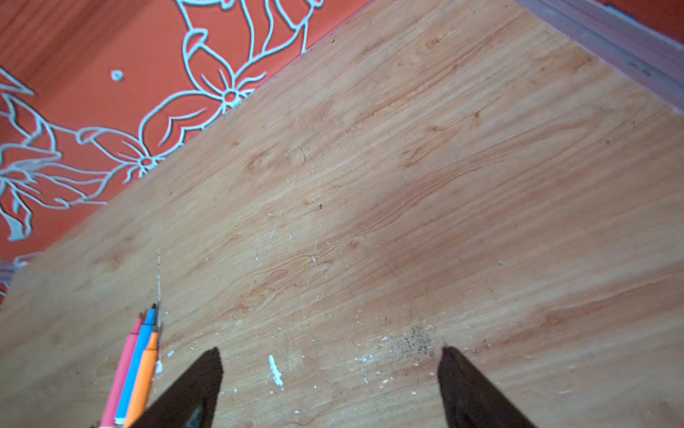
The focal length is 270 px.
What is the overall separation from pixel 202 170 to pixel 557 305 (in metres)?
0.475

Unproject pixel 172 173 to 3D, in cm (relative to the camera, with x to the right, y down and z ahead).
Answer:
(-31.7, -7.1, 48.6)

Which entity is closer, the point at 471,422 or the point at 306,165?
the point at 471,422

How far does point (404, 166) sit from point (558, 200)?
0.127 m

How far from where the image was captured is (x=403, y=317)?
0.228 metres

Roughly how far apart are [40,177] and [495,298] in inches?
30.97

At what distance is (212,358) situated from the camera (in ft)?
0.286

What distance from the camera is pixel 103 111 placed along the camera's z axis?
455mm

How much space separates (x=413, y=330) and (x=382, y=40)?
0.347 m

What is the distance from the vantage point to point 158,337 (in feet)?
1.119

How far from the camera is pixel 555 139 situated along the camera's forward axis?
23.1cm

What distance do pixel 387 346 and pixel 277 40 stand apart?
1.533ft

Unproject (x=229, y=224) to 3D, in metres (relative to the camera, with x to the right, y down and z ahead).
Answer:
(-0.156, 0.013, 0.364)

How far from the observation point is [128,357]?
0.337 m

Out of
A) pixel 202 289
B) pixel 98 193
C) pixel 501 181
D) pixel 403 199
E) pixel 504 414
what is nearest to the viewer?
pixel 504 414

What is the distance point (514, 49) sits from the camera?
10.99 inches

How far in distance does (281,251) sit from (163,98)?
1.247 ft

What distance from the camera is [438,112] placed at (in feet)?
0.947

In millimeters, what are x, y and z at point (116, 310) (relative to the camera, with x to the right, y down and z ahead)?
(-346, 138, 401)

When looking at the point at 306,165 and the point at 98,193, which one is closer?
the point at 306,165

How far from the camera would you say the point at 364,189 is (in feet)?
0.961

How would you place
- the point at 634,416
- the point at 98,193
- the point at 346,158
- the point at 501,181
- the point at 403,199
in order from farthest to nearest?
the point at 98,193
the point at 346,158
the point at 403,199
the point at 501,181
the point at 634,416
